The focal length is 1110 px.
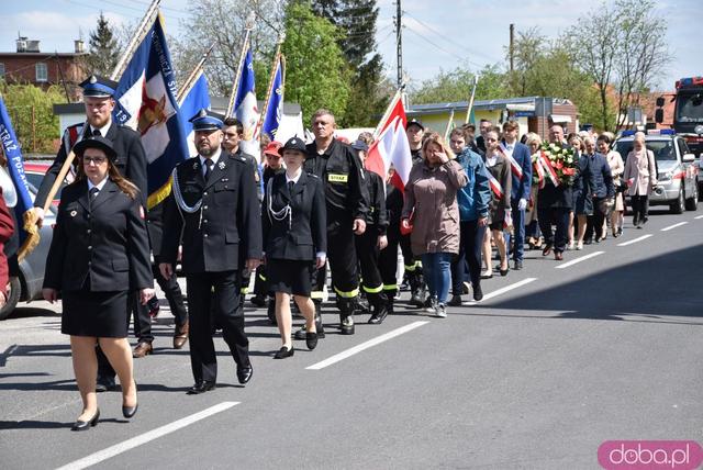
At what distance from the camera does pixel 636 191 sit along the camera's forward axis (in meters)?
22.3

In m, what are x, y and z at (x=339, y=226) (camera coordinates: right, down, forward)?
(-0.11, -0.08, 10.56)

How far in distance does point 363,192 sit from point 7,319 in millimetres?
4839

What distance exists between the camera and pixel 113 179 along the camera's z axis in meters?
7.29

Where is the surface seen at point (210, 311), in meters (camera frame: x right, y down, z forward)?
(-1.06, 0.57, 8.30)

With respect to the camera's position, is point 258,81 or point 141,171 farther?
point 258,81

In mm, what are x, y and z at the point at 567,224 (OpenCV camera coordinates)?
(3443, -166, 17703)

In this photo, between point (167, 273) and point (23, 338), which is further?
point (23, 338)

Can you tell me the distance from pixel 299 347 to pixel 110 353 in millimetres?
3033

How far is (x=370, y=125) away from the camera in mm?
71312

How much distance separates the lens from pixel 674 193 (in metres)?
27.5

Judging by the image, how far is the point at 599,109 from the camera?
205 feet

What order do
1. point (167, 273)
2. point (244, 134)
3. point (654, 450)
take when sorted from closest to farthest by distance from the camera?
point (654, 450)
point (167, 273)
point (244, 134)

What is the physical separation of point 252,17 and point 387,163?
285 centimetres

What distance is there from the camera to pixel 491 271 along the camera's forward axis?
15.4 meters

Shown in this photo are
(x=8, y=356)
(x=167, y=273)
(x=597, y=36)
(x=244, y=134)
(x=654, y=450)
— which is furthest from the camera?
(x=597, y=36)

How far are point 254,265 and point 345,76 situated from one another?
6383 centimetres

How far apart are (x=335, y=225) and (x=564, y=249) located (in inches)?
325

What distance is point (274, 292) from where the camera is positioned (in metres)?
10.2

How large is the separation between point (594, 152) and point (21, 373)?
41.2 ft

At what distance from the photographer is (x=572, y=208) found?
707 inches

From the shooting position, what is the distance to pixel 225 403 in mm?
7789

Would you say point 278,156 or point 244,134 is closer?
point 278,156
